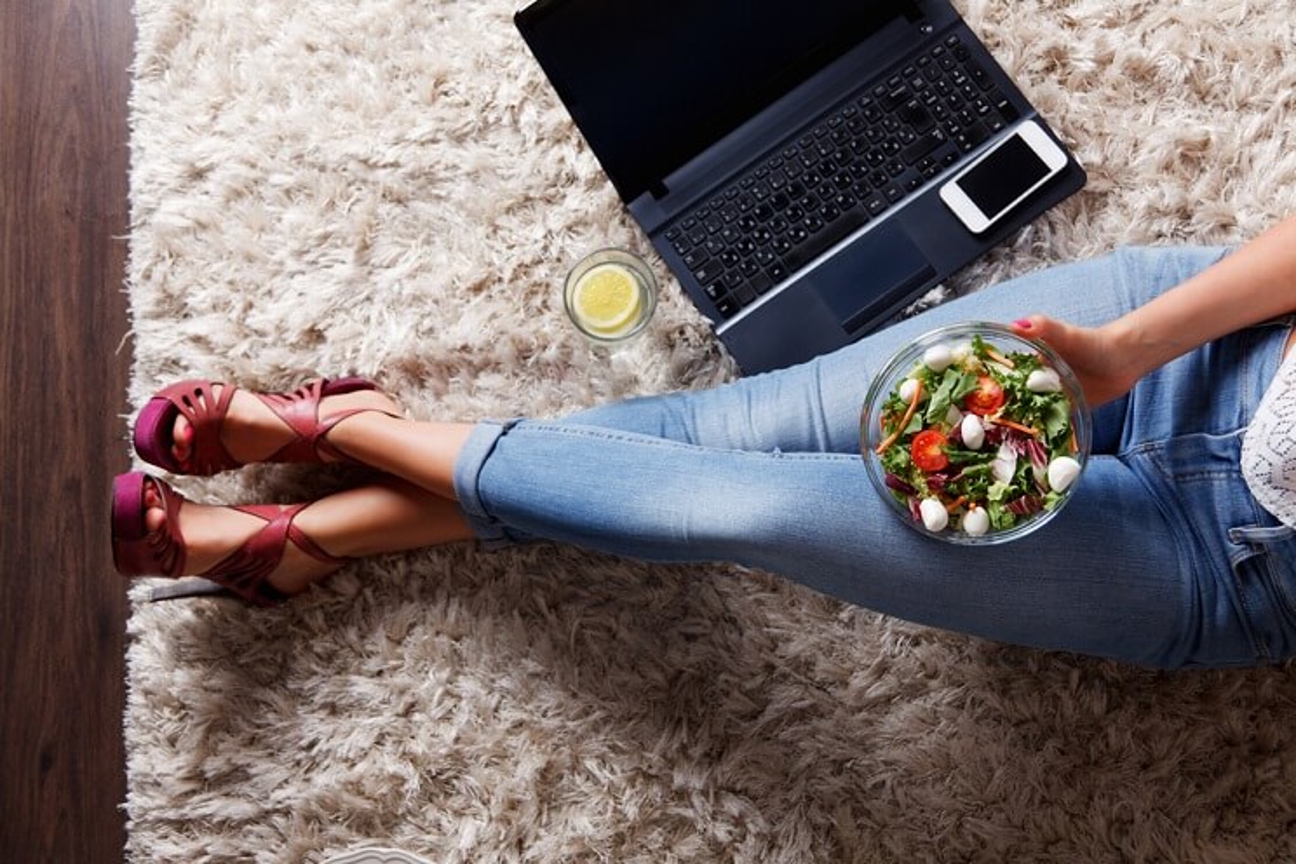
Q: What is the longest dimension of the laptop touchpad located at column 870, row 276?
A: Approx. 0.104 meters.
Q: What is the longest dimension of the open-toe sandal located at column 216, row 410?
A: Approx. 0.255 meters.
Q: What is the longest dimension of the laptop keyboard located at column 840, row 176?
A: Approx. 0.344 meters.
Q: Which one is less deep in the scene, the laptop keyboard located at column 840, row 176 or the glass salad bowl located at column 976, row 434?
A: The glass salad bowl.
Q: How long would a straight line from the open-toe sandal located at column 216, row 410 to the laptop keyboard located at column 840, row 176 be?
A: Approx. 0.659 meters.
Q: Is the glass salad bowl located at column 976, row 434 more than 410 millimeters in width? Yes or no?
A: No.
